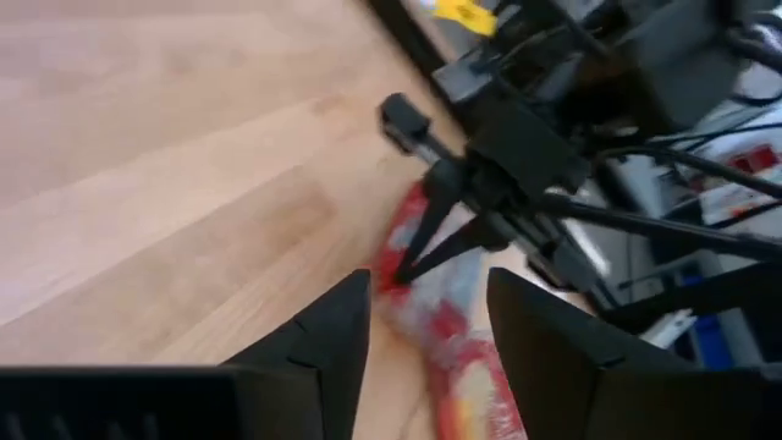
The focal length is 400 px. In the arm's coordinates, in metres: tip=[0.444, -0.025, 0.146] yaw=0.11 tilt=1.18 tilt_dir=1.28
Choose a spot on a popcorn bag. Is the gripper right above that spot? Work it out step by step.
Popcorn bag: pixel (424, 307)
Going straight down, the gripper lands at: (212, 399)
Error right in the picture ≈ 0.141 m
Error up in the picture ≈ 0.092 m
Picture right, in the arm's axes = (cos(yaw), sin(yaw)) = (cos(0.11), sin(0.11)) = (0.994, 0.110)
Picture up, in the arm's axes = (-sin(yaw), cos(yaw)) = (-0.110, 0.994)
Move = error right × picture right + error up × picture up = 0.141 × (0.994, 0.110) + 0.092 × (-0.110, 0.994) = (0.130, 0.107) m
Target = tip + move = (0.444, -0.025) + (0.130, 0.107) = (0.574, 0.082) m
Distance to move = √(0.130² + 0.107²) = 0.168 m
Lined up (within 0.02 m)? 0.168 ≥ 0.02, so no
